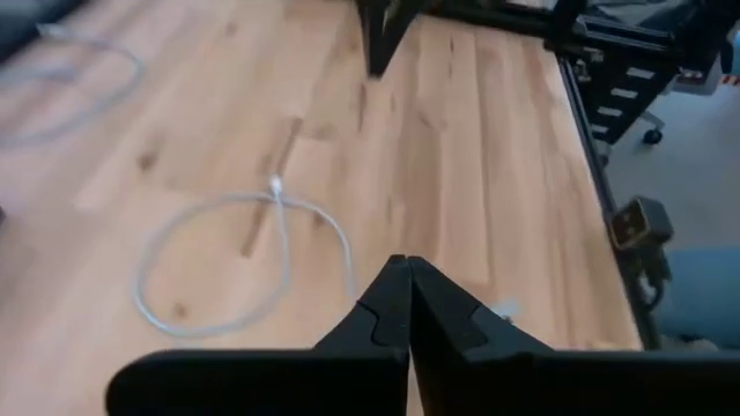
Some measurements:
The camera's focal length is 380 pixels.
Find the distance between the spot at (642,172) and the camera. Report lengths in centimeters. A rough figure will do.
156 centimeters
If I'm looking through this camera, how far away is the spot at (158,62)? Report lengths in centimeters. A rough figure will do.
49 centimeters
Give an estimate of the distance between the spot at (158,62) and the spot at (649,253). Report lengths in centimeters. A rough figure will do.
61 centimeters
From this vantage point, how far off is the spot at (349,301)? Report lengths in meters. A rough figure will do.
0.33 meters
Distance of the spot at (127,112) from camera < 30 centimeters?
No
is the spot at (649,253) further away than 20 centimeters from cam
Yes
